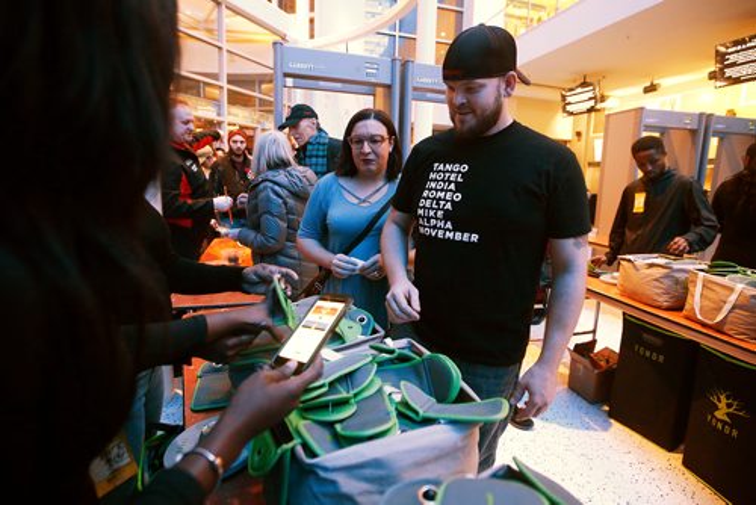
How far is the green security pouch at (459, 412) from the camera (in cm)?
73.5
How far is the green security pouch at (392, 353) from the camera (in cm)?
96.8
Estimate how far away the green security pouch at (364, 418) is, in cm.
72.4
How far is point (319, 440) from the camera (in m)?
0.706
